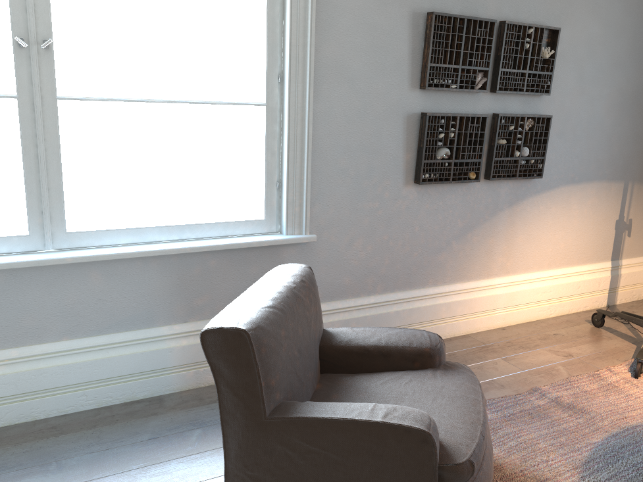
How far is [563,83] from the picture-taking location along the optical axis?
386 centimetres

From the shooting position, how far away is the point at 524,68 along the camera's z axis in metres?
3.62

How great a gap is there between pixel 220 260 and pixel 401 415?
4.93 feet

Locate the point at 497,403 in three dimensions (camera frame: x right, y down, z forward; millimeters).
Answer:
(885, 816, 2922)

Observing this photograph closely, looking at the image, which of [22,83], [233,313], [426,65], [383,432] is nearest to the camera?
[383,432]

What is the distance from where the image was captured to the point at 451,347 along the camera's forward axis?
3.68m

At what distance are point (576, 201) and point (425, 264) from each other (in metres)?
1.37

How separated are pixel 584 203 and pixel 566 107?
74 centimetres

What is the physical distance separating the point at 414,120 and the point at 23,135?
2.02m

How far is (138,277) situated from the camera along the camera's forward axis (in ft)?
9.29

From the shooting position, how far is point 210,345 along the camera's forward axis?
6.03 ft

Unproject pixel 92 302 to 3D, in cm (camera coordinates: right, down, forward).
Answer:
(-108, 29, 276)

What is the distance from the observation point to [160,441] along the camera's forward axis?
2574mm

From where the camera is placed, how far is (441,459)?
1.78m

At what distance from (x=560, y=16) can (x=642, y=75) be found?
38.1 inches

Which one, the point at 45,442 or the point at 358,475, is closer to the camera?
the point at 358,475

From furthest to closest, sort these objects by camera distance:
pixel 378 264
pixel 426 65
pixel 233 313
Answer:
pixel 378 264
pixel 426 65
pixel 233 313

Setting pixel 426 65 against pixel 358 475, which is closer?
pixel 358 475

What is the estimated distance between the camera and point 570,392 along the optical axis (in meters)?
3.05

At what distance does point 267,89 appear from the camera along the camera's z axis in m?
2.96

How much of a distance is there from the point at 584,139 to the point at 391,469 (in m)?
3.15

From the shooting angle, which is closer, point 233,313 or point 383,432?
point 383,432

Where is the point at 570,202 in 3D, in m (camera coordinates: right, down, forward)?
(1.77, -0.28, 4.15)
